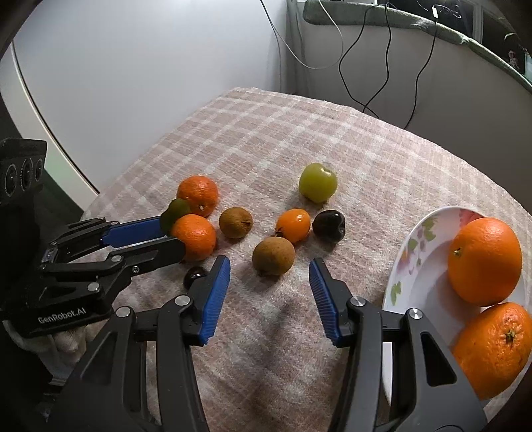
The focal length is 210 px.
the small brown fruit near [235, 222] width (real): 2.6 cm
real distance the small brown fruit near [235, 222] to the dark fruit near [329, 222]: 7.1 cm
